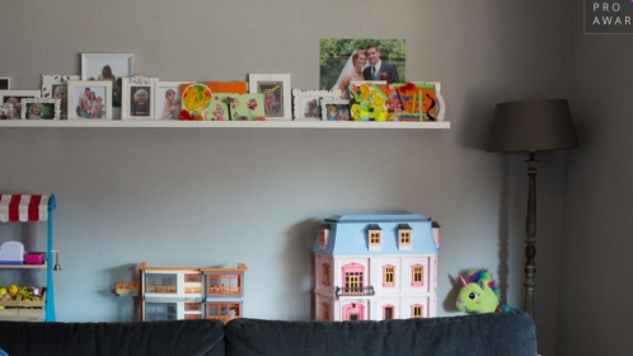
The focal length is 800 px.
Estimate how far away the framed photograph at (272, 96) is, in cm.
405.1
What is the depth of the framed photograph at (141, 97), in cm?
400.0
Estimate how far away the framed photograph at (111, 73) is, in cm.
401.6
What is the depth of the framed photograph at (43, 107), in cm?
399.0
